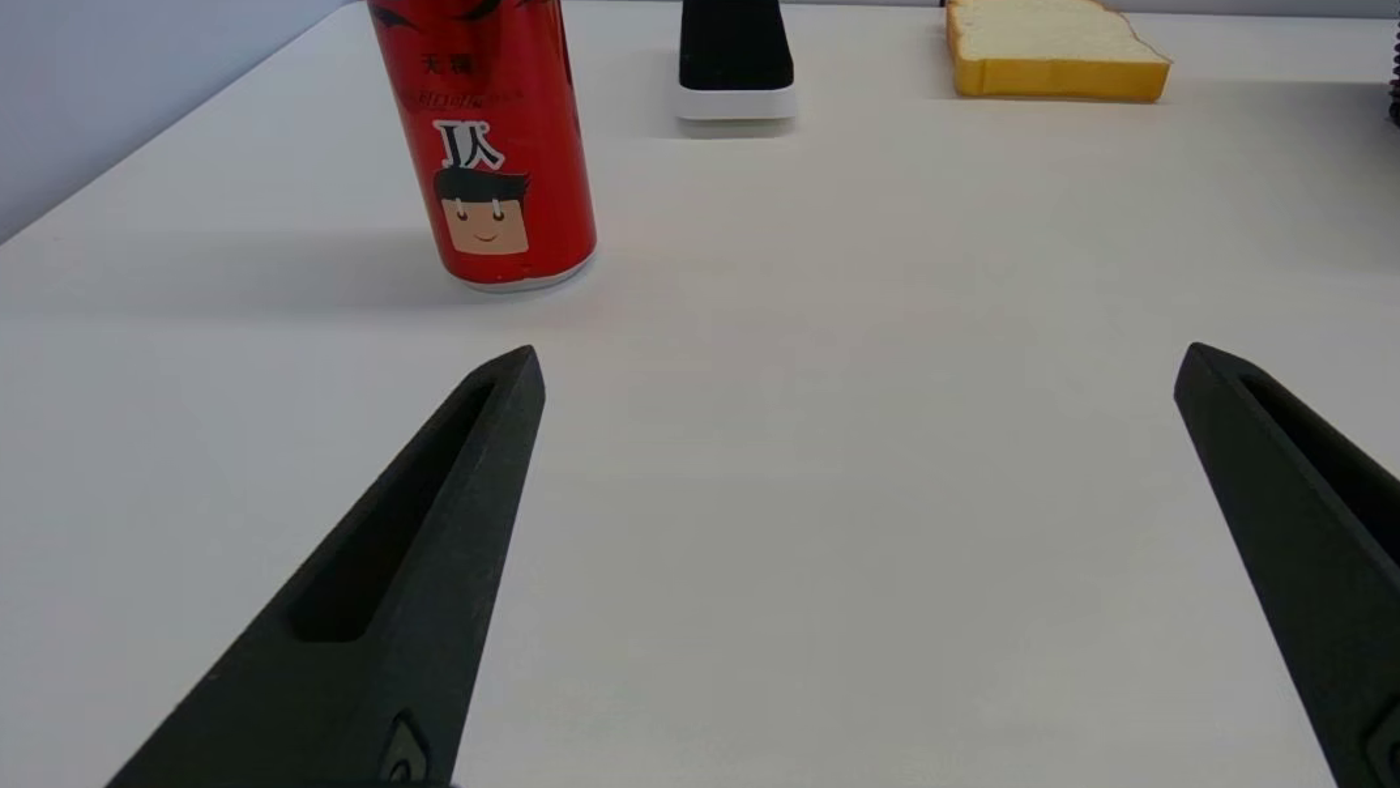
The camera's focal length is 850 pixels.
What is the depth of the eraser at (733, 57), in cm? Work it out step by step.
Physical span ≈ 6.3 cm
Edges: (678, 57), (792, 57)
Span in pixels = 792 − 678 = 114 px
Depth = focal length × physical span ÷ span in pixels = 850 × 6.3 ÷ 114 = 47.0 cm
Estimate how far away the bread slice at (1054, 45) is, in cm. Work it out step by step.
Physical span ≈ 11.7 cm
Edges: (947, 42), (1155, 49)
Span in pixels = √((1155 − 947)² + (49 − 42)²) = 208 px
Depth = focal length × physical span ÷ span in pixels = 850 × 11.7 ÷ 208 = 47.8 cm
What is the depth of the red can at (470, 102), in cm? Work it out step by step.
Physical span ≈ 5.7 cm
Edges: (399, 114), (573, 86)
Span in pixels = √((573 − 399)² + (114 − 86)²) = 176 px
Depth = focal length × physical span ÷ span in pixels = 850 × 5.7 ÷ 176 = 27.5 cm
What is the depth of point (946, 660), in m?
0.210
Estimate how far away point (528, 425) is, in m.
0.125
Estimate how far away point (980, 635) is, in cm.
21.5
